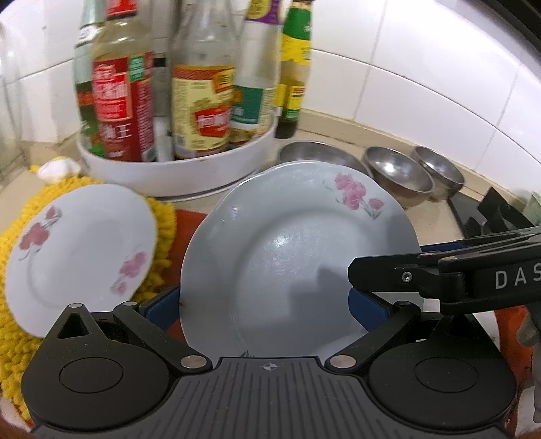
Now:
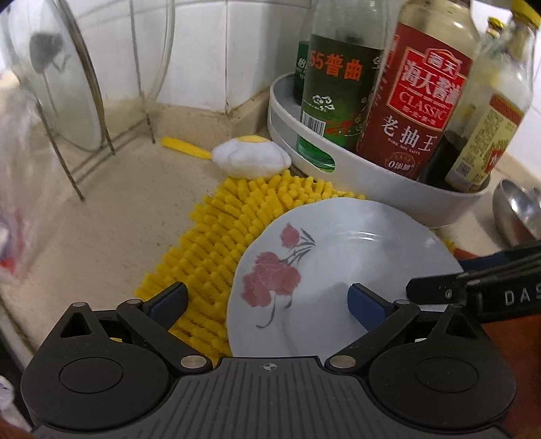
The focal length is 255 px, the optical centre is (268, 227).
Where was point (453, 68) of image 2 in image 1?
[109, 73]
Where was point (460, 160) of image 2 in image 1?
[175, 134]
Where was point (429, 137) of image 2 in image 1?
[121, 126]
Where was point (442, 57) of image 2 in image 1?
[100, 71]
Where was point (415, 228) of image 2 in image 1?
[125, 197]
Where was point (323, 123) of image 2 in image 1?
[87, 138]
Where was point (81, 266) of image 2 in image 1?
out of view
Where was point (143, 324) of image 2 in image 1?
on the gripper
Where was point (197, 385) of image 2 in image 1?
on the gripper
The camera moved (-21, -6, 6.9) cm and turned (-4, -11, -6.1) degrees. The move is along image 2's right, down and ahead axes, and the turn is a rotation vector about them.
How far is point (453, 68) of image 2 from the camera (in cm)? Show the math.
In image 1: (109, 73)
Lens distortion: too large to triangulate
Depth by eye ≈ 10.4 cm
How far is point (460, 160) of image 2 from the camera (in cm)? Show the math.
In image 1: (175, 134)
Lens distortion: too large to triangulate
Depth by eye ≈ 17.4 cm
